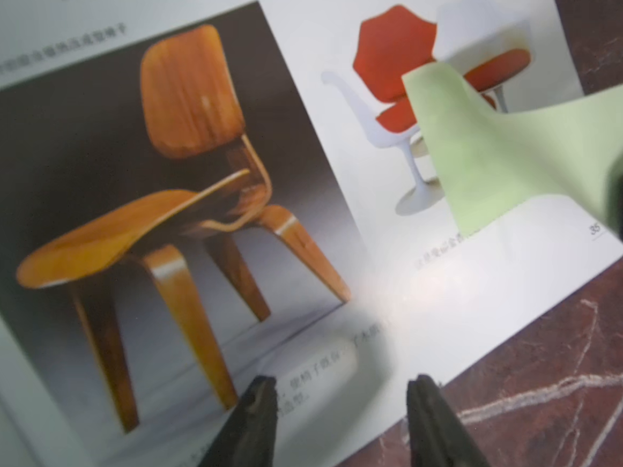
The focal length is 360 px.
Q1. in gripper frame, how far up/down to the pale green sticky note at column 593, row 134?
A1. It's 0.061 metres up in the gripper's frame.

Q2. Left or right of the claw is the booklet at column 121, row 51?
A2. Hmm, left.

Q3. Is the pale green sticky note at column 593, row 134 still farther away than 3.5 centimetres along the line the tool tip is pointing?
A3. nope

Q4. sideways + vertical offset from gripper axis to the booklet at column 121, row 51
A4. It's 0.053 metres left and 0.076 metres up.

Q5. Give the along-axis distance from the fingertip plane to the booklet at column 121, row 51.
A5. Approximately 0.029 metres.

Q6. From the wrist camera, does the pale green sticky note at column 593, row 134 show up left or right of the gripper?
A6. Right, I think.

